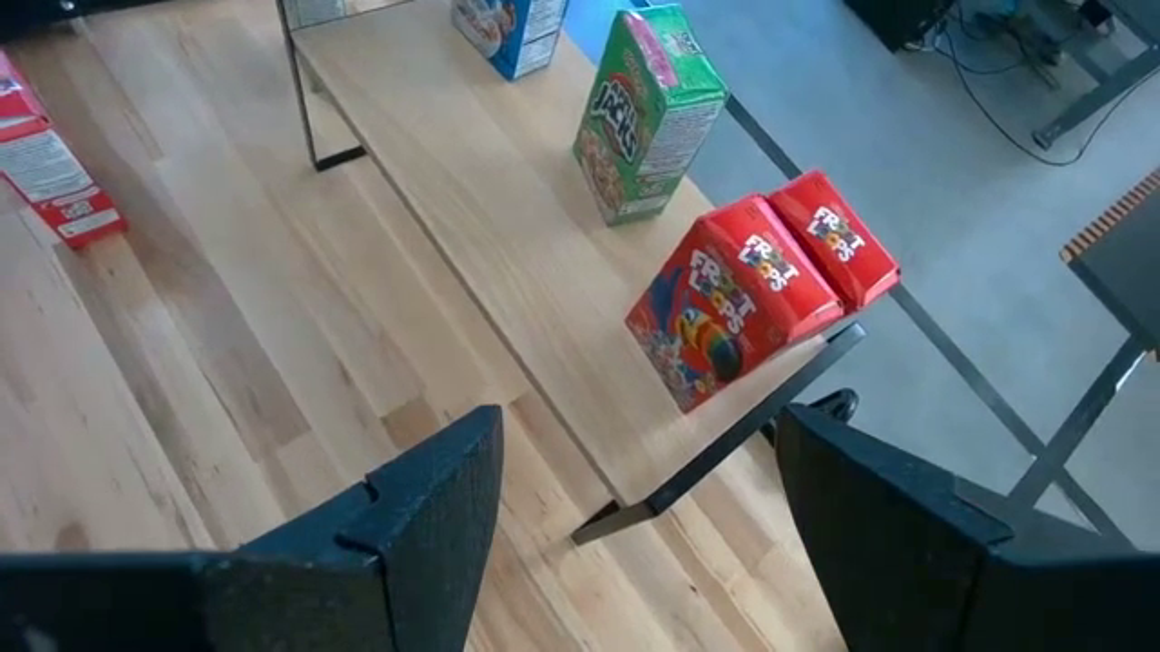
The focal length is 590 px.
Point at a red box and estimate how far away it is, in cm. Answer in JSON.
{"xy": [738, 297], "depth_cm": 28.6}
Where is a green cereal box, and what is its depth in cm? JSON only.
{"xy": [658, 96], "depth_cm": 31.7}
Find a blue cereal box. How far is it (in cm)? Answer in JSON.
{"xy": [510, 28], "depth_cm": 41.2}
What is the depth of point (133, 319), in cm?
44.2
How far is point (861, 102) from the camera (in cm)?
228.6
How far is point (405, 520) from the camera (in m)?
0.065
